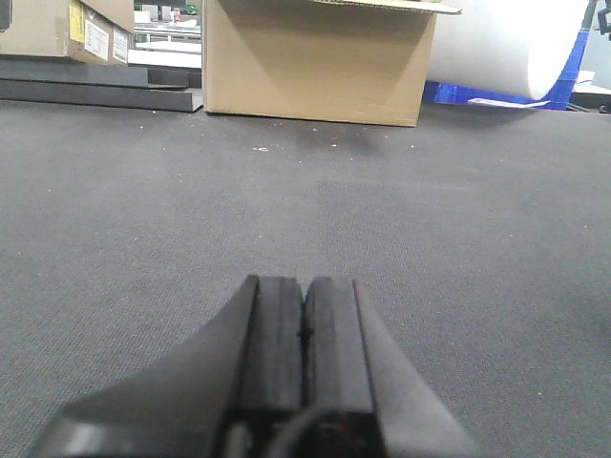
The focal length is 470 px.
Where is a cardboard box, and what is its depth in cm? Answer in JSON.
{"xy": [342, 61], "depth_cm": 90.9}
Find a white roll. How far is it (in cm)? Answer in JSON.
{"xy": [508, 47], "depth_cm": 100.8}
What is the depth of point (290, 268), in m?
0.404
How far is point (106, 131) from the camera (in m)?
0.773
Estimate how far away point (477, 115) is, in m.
1.129
